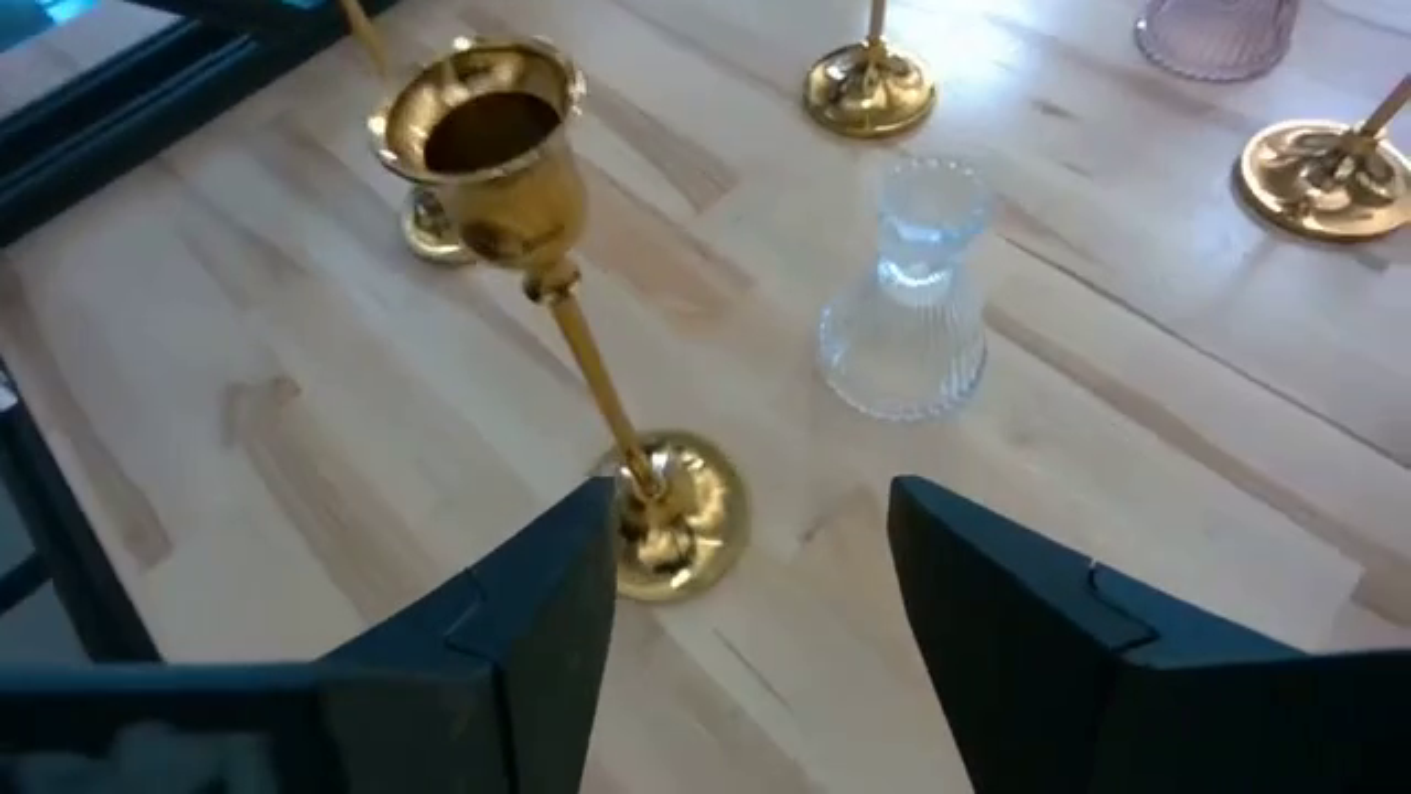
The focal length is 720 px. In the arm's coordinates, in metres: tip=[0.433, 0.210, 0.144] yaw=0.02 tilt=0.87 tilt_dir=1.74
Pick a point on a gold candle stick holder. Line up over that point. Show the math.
Gold candle stick holder: at (869, 87)
Going straight down, the gripper lands at: (812, 660)
Gap right in the image ≈ 0.048 m
Gap up in the image ≈ 0.265 m
Image right, in the arm's axes = (cos(yaw), sin(yaw)) = (cos(0.02), sin(0.02)) = (1.000, 0.020)
Image up, in the arm's axes = (-sin(yaw), cos(yaw)) = (-0.020, 1.000)
Move = gap right × image right + gap up × image up = 0.048 × (1.000, 0.020) + 0.265 × (-0.020, 1.000) = (0.043, 0.266) m
Target = tip + move = (0.433, 0.210) + (0.043, 0.266) = (0.476, 0.476) m
Length of the move = √(0.043² + 0.266²) = 0.269 m
Already lined up (within 0.02 m)? 0.269 ≥ 0.02, so no
